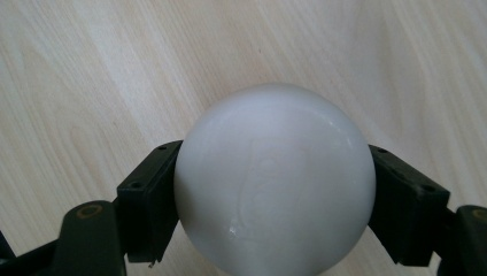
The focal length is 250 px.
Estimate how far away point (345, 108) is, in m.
0.145
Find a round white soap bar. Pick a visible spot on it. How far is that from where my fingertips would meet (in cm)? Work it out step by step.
Where the fingertips would meet: pixel (262, 152), depth ≈ 11.2 cm
Round white soap bar: pixel (275, 177), depth ≈ 7.0 cm
Forward = object depth - fingertip depth = 7.0 - 11.2 = -4.2 cm
Right of the fingertips ≈ 0.0 cm
Down from the fingertips ≈ 0.5 cm
Distance = √(forward² + right² + down²) = √((-4.2)² + 0.0² + 0.5²) = 4.2 cm
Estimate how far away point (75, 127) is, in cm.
14.7
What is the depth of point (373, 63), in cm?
14.3
